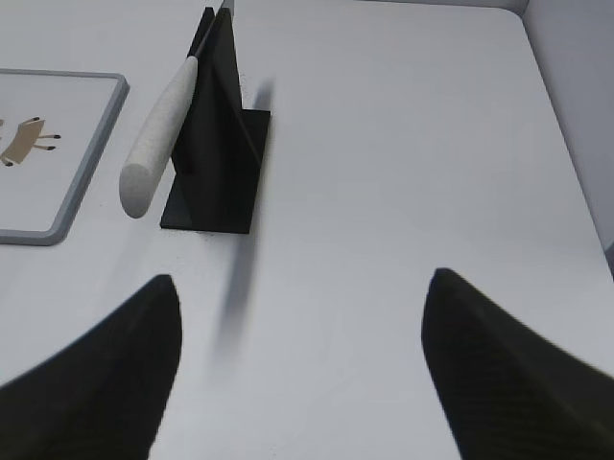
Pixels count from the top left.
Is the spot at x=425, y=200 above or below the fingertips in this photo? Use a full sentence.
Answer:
The spot at x=425, y=200 appears above the fingertips in the photo.
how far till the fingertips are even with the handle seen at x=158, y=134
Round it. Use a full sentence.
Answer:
The along-axis distance from the fingertips to the handle seen at x=158, y=134 works out to 18 cm.
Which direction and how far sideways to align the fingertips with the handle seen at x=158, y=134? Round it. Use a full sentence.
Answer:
The lateral offset of the handle seen at x=158, y=134 from the gripper fingertips is 8 cm left.
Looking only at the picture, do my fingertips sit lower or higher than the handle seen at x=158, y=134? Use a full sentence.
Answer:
In the picture, the fingertips appear lower than the handle seen at x=158, y=134.
